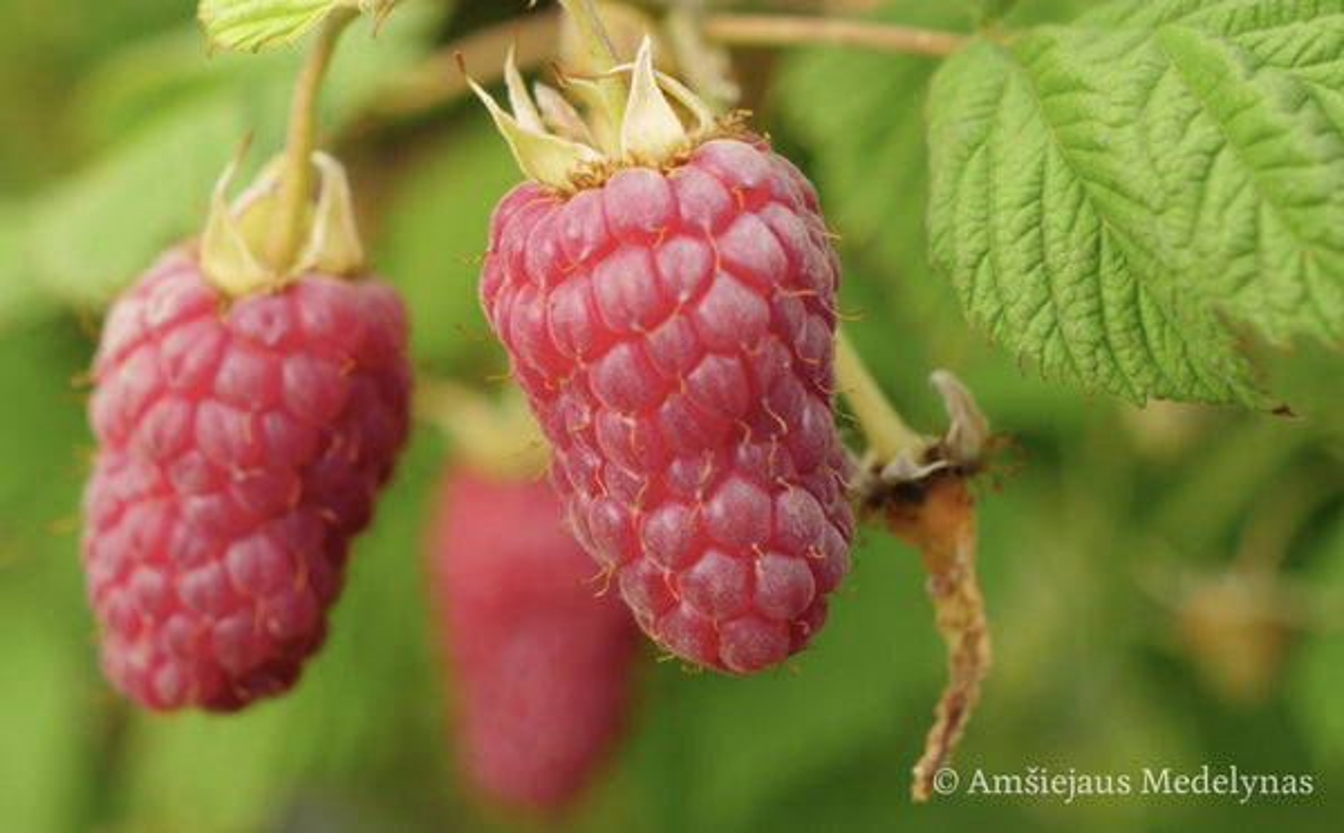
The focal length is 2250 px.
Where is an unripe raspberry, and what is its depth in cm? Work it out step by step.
Location: (679, 368)
Edge pixels: (635, 63), (760, 668)
Size in pixels = sqrt((760 - 635)**2 + (668 - 63)**2) = 618 px
Physical size ~ 4.0 cm
Distance = focal length * physical size / size in pixels = 2250 * 4.0 / 618 = 14.6 cm
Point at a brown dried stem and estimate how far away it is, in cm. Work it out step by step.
Location: (953, 603)
Edge pixels: (926, 800), (937, 473)
Size in pixels = sqrt((937 - 926)**2 + (800 - 473)**2) = 327 px
Physical size ~ 2.3 cm
Distance = focal length * physical size / size in pixels = 2250 * 2.3 / 327 = 15.8 cm
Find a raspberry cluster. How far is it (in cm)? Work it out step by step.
Location: (231, 473)
Edge pixels: (169, 706), (294, 281)
Size in pixels = sqrt((294 - 169)**2 + (706 - 281)**2) = 443 px
Physical size ~ 3.3 cm
Distance = focal length * physical size / size in pixels = 2250 * 3.3 / 443 = 16.8 cm
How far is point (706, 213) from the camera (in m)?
0.143
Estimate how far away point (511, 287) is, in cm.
14.8
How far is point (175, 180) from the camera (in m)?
0.225
